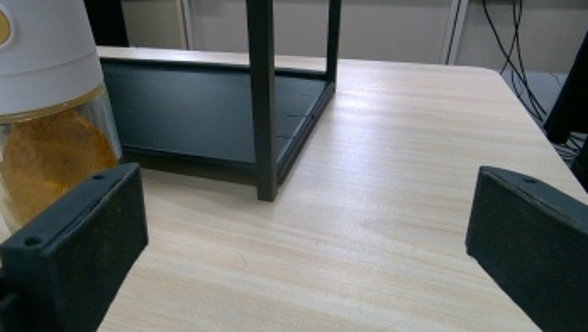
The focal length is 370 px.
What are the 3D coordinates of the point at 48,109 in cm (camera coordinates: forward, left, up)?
(16.2, 11.4, 2.6)

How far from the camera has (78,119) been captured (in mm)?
175

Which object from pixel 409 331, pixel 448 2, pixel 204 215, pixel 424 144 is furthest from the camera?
pixel 448 2

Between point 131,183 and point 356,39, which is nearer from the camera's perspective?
point 131,183

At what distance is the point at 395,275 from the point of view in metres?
0.221

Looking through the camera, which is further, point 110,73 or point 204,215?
point 110,73

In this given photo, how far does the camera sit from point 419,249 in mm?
240

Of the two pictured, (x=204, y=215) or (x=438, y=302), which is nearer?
(x=438, y=302)

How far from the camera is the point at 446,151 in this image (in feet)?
1.153

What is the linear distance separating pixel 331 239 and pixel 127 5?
6.016ft

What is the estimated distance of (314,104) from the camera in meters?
0.401

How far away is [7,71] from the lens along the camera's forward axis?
5.81 inches

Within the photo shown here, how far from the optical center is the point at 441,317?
0.197 meters

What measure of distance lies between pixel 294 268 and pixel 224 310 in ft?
0.159

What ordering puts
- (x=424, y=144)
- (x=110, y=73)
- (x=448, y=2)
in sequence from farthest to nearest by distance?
1. (x=448, y=2)
2. (x=110, y=73)
3. (x=424, y=144)

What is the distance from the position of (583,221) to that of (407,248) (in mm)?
175

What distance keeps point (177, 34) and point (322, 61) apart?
131.5 centimetres

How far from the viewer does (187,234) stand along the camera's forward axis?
0.812ft

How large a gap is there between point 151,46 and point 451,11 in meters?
1.351

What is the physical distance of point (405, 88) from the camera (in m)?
0.497

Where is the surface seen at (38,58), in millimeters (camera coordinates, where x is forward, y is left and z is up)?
(152, 112, 47)

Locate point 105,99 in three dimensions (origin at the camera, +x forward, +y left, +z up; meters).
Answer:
(0.194, 0.103, 0.037)

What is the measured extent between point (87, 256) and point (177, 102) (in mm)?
395
